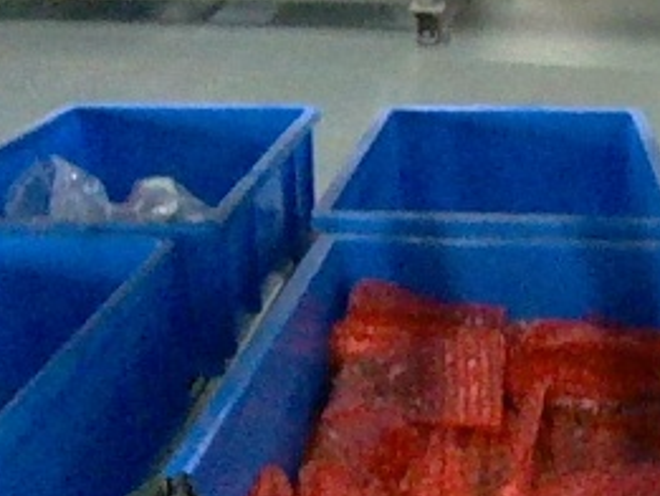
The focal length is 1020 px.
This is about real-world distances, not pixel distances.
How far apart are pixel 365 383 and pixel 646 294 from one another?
0.266 meters

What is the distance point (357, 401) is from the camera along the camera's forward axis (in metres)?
0.801

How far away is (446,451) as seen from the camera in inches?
28.73

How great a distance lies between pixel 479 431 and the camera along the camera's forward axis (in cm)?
76.7

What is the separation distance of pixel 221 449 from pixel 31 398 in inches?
5.47

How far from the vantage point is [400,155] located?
4.366ft

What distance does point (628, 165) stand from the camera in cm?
127.0

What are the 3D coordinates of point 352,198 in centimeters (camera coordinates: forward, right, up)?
(105.7, 2.5, 5.0)

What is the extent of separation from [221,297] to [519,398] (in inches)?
13.57

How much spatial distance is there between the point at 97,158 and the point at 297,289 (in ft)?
2.337

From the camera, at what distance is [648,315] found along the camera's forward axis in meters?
0.882

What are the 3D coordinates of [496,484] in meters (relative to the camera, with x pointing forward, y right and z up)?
(0.702, 0.116, -0.167)

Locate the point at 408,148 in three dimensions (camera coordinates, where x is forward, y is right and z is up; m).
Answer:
(1.344, 0.104, 0.131)

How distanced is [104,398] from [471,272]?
1.064ft

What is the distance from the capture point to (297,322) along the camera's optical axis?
2.619 ft

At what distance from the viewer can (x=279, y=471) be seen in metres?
0.692

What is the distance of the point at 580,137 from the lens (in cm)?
132.0
